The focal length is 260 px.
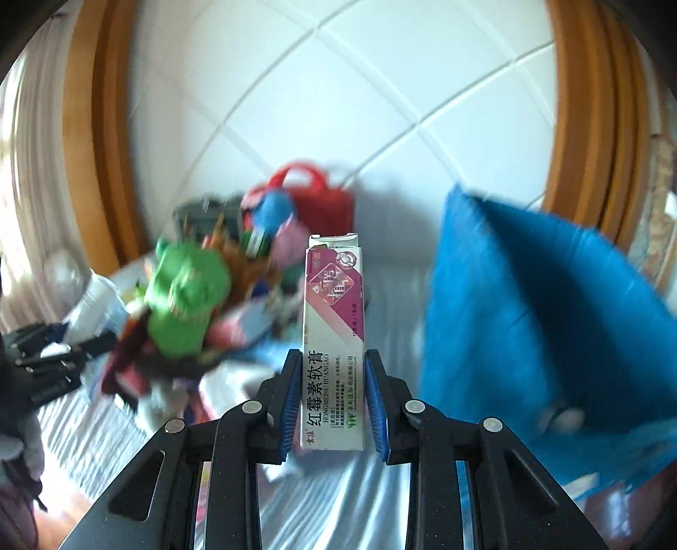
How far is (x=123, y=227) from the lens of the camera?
765 mm

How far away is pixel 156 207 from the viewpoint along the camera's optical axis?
2.708 ft

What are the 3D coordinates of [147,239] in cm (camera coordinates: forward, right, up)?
(88.0, -77.3, 20.5)

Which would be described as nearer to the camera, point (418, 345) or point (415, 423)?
point (415, 423)

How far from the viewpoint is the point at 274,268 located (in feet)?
1.857

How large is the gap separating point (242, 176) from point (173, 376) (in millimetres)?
641

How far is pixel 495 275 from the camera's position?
17.7 centimetres

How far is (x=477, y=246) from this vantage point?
0.228 metres

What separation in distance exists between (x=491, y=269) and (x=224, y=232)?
0.726m

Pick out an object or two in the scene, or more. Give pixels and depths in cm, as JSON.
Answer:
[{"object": "narrow pink-and-white ointment carton", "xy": [334, 339], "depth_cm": 11.6}]

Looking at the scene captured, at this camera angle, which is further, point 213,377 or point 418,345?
point 418,345

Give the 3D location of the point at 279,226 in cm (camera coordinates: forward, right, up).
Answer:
(54.9, -11.6, 13.6)

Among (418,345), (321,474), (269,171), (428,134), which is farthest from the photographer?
(269,171)

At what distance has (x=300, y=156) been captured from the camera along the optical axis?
2.273ft

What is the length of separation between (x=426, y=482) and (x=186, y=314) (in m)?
0.442

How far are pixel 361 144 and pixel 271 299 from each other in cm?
50.1

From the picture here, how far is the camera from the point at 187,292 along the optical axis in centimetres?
41.6

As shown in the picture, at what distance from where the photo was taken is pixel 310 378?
110mm
